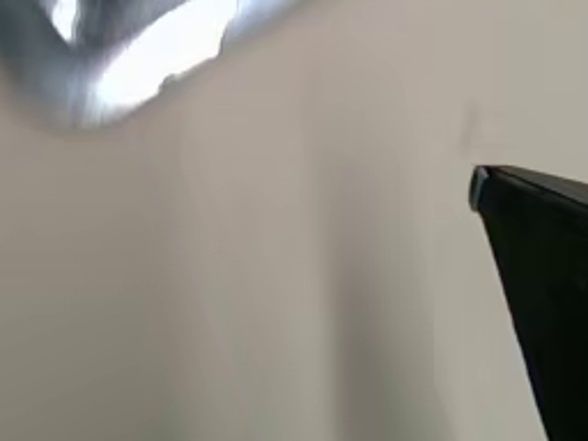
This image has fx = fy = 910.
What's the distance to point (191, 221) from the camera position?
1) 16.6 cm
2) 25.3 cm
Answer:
1
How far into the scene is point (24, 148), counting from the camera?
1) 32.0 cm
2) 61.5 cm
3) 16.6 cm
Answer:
3
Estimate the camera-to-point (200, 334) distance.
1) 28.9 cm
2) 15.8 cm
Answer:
2
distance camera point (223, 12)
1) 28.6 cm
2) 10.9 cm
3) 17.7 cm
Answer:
3
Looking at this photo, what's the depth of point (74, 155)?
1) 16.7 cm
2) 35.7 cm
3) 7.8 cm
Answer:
1
